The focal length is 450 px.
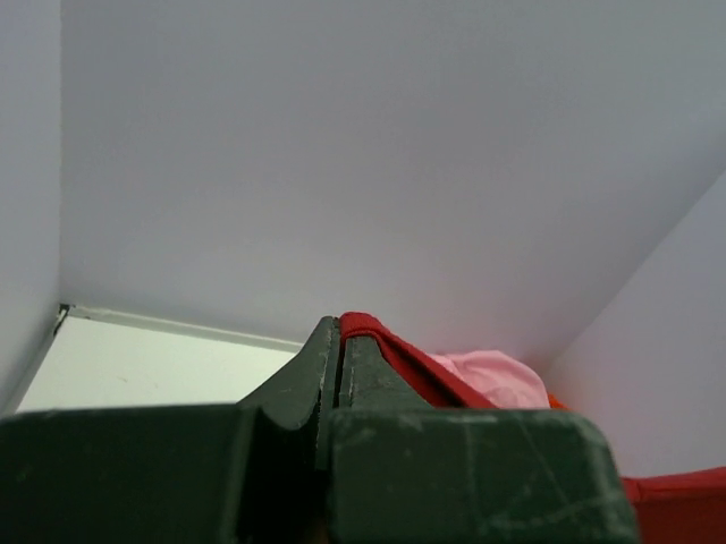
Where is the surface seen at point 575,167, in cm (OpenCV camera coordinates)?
(39.7, -21.1, 83.7)

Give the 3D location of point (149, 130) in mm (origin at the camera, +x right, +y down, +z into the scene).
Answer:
(-336, -229, 682)

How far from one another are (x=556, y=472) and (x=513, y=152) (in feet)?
2.765

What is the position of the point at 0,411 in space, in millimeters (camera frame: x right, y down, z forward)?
(-544, 199, 654)

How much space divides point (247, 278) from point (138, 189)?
0.253 m

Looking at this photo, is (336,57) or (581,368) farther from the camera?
(581,368)

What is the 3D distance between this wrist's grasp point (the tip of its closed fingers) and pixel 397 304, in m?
0.844

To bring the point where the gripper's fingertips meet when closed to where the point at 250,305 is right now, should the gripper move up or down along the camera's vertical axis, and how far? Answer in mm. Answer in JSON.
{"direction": "down", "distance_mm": 40}

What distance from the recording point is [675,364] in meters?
0.914

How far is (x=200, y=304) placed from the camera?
2.969 feet

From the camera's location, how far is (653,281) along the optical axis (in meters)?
0.994

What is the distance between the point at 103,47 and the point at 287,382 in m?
0.704

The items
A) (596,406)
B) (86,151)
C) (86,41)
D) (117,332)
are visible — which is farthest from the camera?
(596,406)

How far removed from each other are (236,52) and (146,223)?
0.337m

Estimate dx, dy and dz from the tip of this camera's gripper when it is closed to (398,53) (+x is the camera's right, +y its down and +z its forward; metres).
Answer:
(0.055, -0.355, 0.515)

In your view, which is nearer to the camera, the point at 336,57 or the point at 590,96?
the point at 336,57

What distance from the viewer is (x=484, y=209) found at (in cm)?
86.6

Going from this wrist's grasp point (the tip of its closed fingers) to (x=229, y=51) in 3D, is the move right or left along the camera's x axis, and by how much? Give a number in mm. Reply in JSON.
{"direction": "left", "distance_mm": 189}

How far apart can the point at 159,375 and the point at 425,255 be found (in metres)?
0.557

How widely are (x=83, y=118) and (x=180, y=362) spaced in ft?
1.458

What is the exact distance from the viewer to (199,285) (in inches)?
34.46

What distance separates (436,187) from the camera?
820mm

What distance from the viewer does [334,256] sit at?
0.883 m

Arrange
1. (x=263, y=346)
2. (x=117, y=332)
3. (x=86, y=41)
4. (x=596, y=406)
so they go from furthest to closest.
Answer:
(x=596, y=406) > (x=263, y=346) > (x=117, y=332) > (x=86, y=41)

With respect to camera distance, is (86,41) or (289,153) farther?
(289,153)

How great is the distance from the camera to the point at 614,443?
1.005 meters

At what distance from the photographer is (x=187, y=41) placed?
61.3 centimetres
